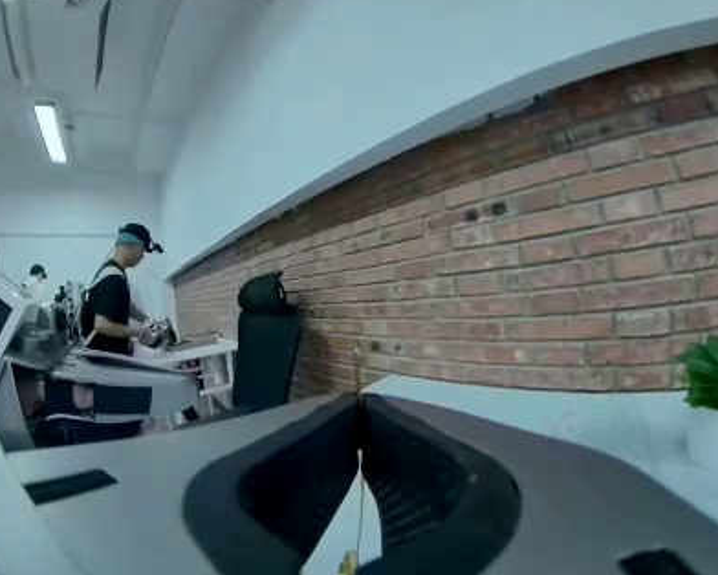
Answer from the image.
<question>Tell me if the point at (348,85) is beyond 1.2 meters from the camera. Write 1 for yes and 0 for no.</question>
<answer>0</answer>
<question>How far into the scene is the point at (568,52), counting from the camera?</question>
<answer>The point at (568,52) is at a depth of 0.318 meters.</answer>
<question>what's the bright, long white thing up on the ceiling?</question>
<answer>a ceiling light</answer>
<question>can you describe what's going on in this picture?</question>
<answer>it's a wide-angle view from a gripper, with its two dark jaws in front of a white surface in a room with a long brick wall. on the left, a person in a black t-shirt and cap stands working with something in their hands, and another person is partly visible further back. there's also a black high-backed chair by the wall and some green leaves at the right edge.</answer>
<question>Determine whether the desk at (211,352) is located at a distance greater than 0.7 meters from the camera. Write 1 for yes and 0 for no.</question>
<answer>1</answer>
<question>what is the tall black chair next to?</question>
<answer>the black chair is next to the brick wall.</answer>
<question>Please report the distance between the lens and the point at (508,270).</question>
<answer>The camera sees the point at (508,270) at a depth of 0.594 meters.</answer>
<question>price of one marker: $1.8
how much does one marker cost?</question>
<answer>$1.8</answer>
